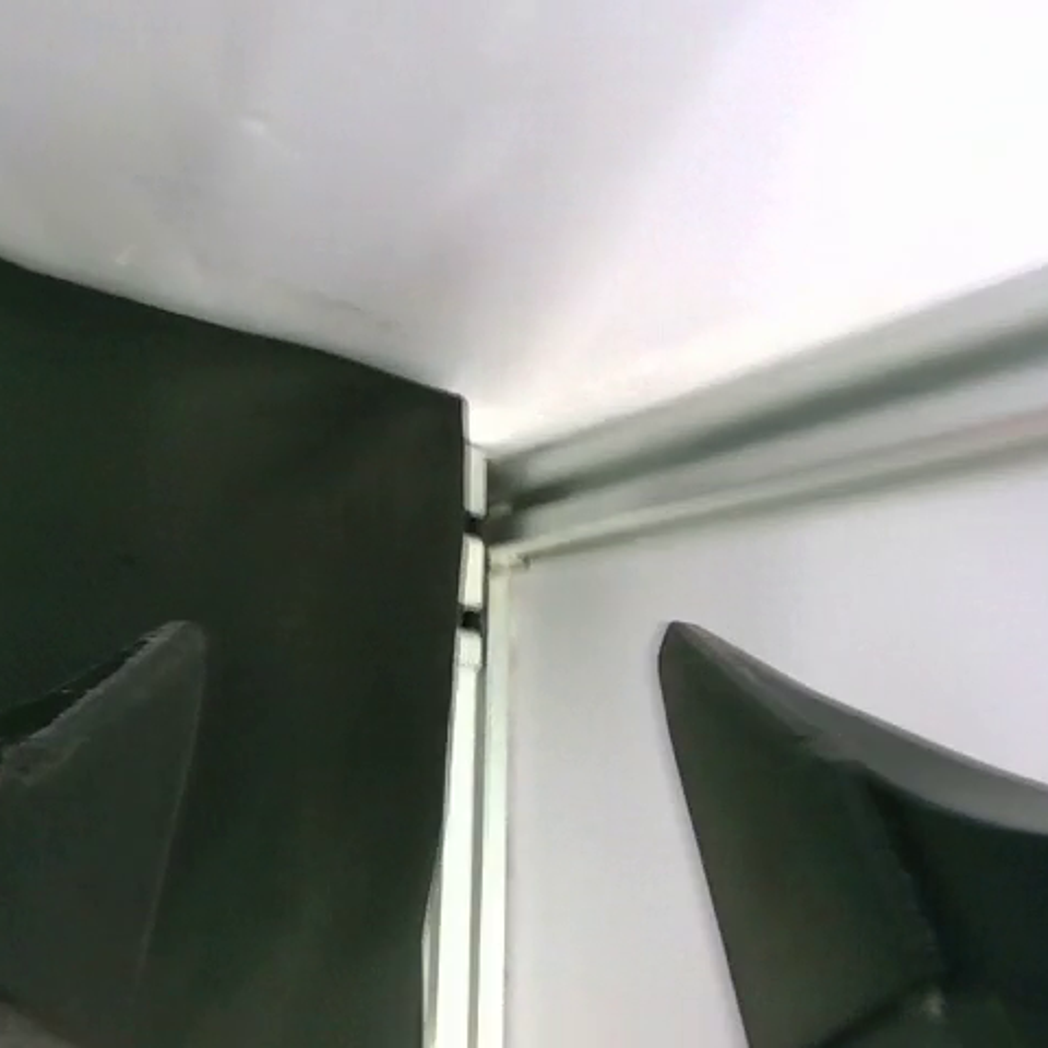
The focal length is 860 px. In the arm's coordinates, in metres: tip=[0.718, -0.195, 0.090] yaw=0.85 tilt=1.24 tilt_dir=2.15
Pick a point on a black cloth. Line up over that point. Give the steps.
Black cloth: pixel (1, 468)
Spot straight below the gripper: (257, 680)
Gap right in the picture ≈ -0.060 m
Gap up in the picture ≈ 0.040 m
Picture right, in the arm's axes = (cos(yaw), sin(yaw)) = (cos(0.85), sin(0.85)) = (0.660, 0.751)
Picture up, in the arm's axes = (-sin(yaw), cos(yaw)) = (-0.751, 0.660)
Move = gap right × picture right + gap up × picture up = -0.060 × (0.660, 0.751) + 0.040 × (-0.751, 0.660) = (-0.070, -0.019) m
Target = tip + move = (0.718, -0.195) + (-0.070, -0.019) = (0.648, -0.214) m
Distance to move = √((-0.070)² + (-0.019)²) = 0.073 m
Lined up before moving (within 0.02 m)? 0.073 ≥ 0.02, so no
